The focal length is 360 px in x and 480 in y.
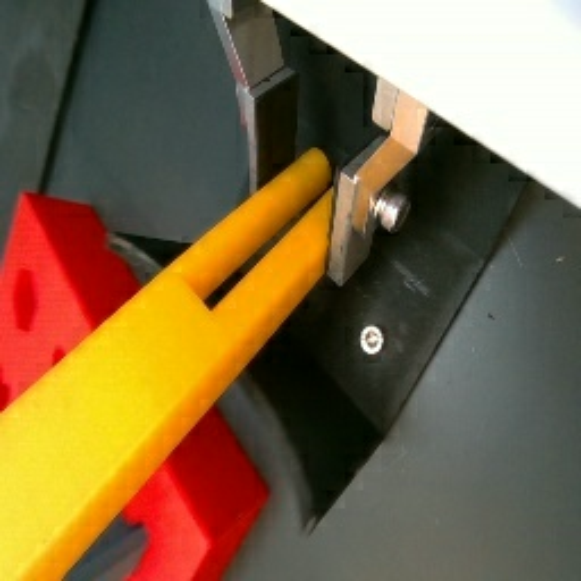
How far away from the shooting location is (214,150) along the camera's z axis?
8.70 inches

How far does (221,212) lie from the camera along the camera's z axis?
218 millimetres

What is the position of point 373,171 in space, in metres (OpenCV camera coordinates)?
(0.029, -0.029, 0.114)

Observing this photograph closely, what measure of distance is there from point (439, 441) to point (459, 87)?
119 millimetres

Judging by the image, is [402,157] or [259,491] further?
[259,491]

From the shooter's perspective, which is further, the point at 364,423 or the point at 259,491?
the point at 259,491

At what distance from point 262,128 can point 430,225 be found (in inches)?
2.97

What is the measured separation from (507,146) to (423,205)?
0.083 metres

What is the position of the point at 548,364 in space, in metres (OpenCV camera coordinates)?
(0.100, 0.020, 0.133)

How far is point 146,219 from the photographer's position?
0.255 m

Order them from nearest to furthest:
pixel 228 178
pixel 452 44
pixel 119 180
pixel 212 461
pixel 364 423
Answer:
1. pixel 452 44
2. pixel 364 423
3. pixel 212 461
4. pixel 228 178
5. pixel 119 180

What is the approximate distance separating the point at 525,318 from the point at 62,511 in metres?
0.160

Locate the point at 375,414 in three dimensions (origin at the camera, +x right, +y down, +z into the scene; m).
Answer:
(0.041, 0.041, 0.160)

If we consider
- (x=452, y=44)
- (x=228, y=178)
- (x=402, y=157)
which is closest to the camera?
(x=452, y=44)

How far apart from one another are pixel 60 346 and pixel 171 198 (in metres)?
0.100

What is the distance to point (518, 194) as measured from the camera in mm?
125

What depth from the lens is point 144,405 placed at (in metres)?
0.100

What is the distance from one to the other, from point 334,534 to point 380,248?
4.32 inches

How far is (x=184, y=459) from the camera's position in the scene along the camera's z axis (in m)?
0.180

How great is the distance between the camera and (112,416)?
0.098 m

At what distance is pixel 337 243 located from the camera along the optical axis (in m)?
0.128

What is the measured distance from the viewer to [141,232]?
25.8 cm

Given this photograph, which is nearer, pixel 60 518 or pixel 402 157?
pixel 60 518
